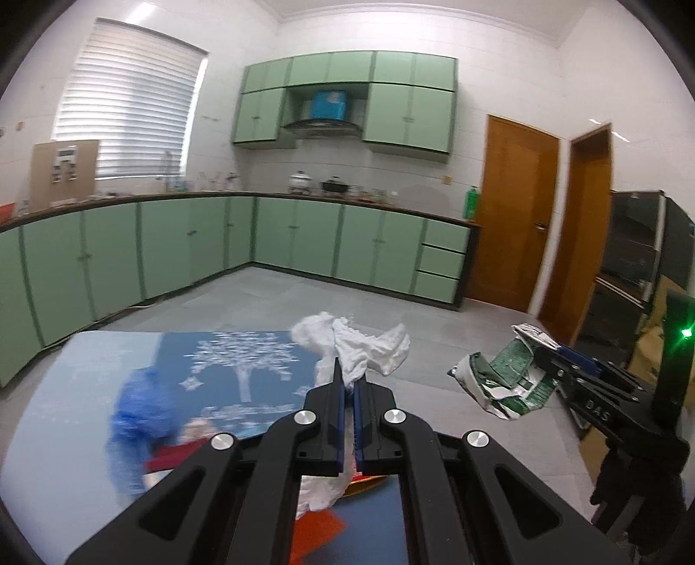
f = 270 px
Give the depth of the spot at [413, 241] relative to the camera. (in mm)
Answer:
2127 millimetres
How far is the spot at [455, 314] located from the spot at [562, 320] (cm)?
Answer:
122.8 centimetres
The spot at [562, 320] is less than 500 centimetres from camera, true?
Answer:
yes
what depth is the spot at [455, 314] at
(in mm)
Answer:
2136 millimetres
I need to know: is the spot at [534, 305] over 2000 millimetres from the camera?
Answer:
yes
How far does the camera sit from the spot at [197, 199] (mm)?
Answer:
1716 millimetres
